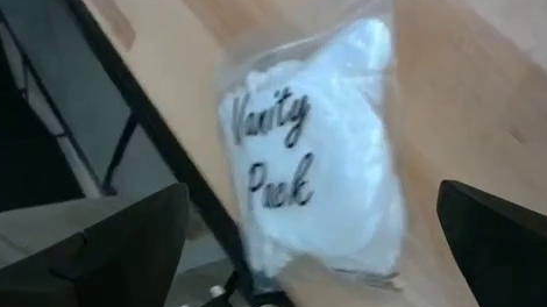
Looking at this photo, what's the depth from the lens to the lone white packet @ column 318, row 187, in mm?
123
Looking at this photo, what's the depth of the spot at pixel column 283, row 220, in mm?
137
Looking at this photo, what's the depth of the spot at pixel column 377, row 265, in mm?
125
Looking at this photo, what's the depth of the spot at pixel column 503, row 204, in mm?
87
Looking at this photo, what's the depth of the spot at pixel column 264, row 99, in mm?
133
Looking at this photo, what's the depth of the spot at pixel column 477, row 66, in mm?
113
